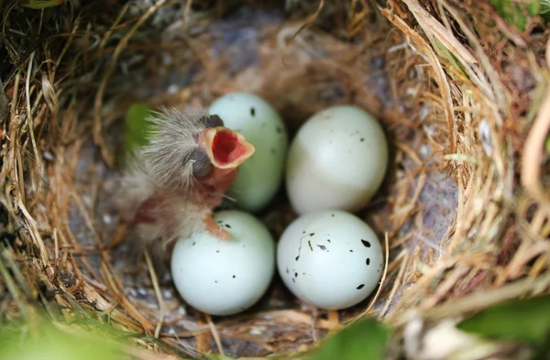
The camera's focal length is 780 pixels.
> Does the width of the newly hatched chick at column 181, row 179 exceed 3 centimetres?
No.
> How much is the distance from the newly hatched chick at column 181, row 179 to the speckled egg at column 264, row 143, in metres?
Approx. 0.013 metres.
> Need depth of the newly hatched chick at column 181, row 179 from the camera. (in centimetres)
Approx. 10.5 centimetres.
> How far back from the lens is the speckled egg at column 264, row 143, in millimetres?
Approx. 108 millimetres.
